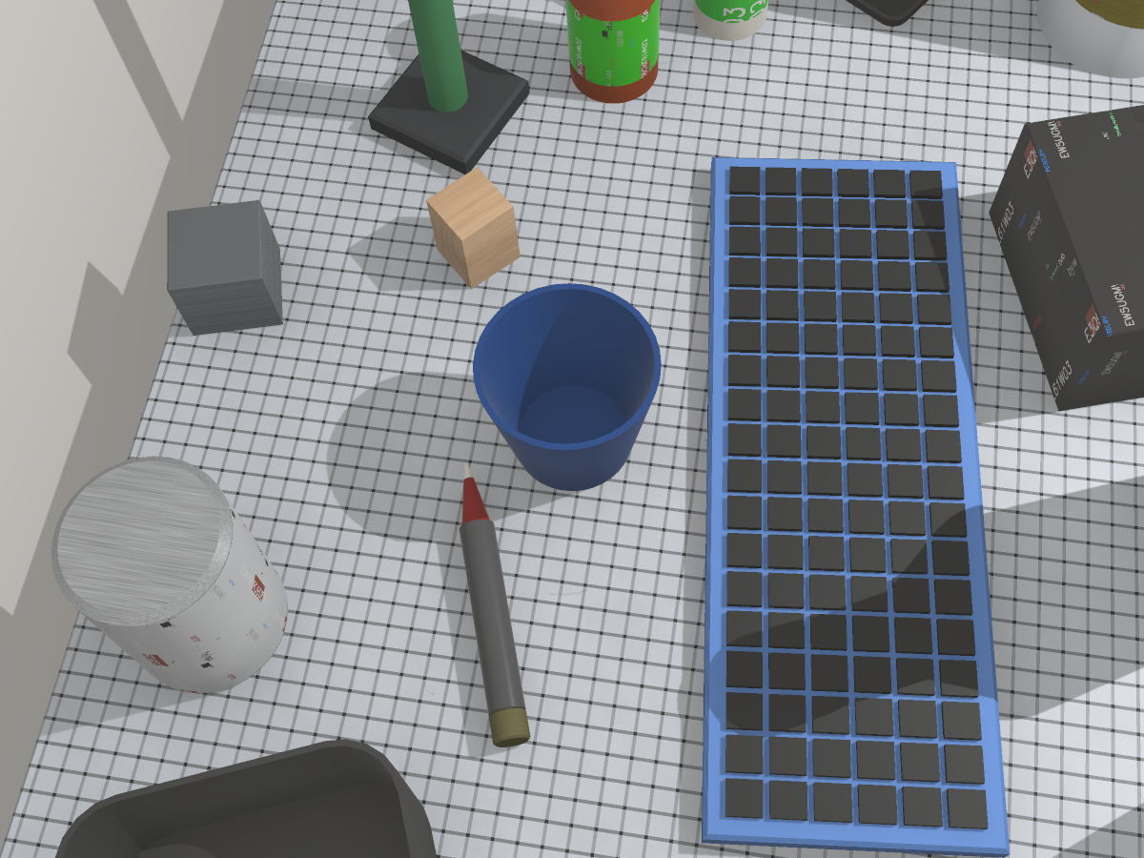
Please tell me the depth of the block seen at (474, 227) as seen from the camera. Somewhere near 69.9 cm.
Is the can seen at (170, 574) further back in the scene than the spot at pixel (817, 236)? No
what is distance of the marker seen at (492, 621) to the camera Its depth is about 64.1 cm.
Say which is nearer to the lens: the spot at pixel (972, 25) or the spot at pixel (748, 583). The spot at pixel (748, 583) is in front.
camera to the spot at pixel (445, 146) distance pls Looks like 76.1 cm.
